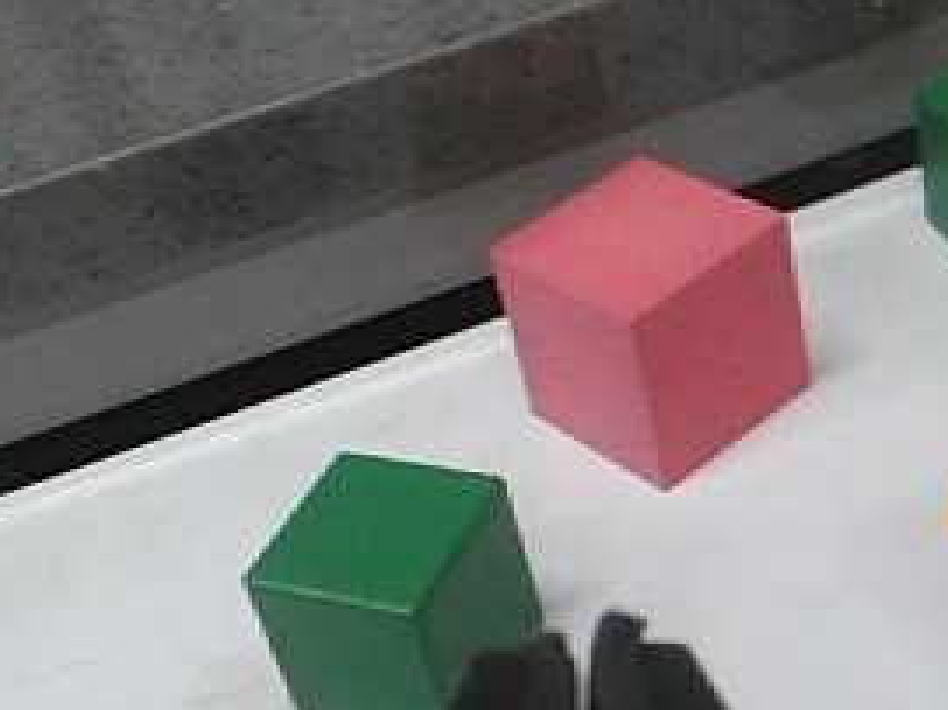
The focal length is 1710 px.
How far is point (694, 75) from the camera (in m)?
0.53
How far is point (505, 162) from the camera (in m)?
0.53
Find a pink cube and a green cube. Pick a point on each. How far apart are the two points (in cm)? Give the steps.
Pink cube: at (648, 292), depth: about 44.9 cm
Green cube: at (390, 578), depth: about 39.5 cm
Difference across the image: about 9.2 cm
Depth difference = 44.9 - 39.5 = 5.4 cm
Distance = sqrt(difference across the image^2 + depth difference^2) = sqrt(9.2^2 + 5.4^2) = 10.7 cm
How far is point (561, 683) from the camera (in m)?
0.12
